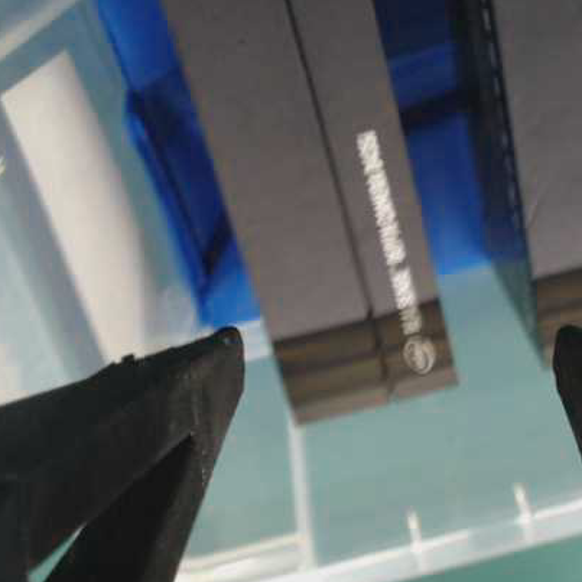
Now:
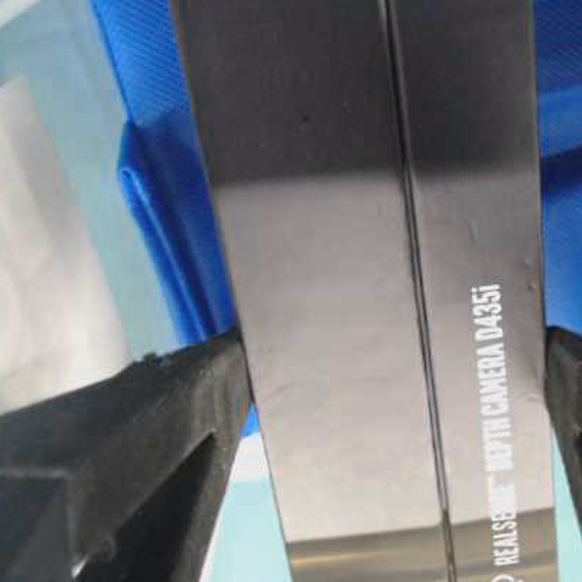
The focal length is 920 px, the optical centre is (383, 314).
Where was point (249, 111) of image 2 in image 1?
[205, 67]
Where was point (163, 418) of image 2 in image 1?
on the gripper
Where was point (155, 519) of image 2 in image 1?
on the gripper
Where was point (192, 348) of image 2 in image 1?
on the gripper
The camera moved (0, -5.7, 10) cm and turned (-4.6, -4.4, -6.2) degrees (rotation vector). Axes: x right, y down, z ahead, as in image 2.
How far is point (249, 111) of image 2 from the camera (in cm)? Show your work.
Same point in image 1: (205, 67)
Lens distortion: small
With the camera's turn undone = (205, 67) rotated by (4.6, 4.4, 6.2) degrees = (306, -25)
Disparity in y = -25 - 111 = -136 px
Pixels from centre = -25 - 314 = -339 px
Depth = (focal length · move down - pixels from centre · move ahead) / disparity = (920 · (-5.7) - (-339) · 10) / (-136) = (-5244 - (-3390)) / (-136) = -1854 / (-136) = 13.6 cm
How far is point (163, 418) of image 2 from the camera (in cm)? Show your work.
Same point in image 1: it moves with the camera, so can't triangulate
Estimated depth ≈ 12.8 cm
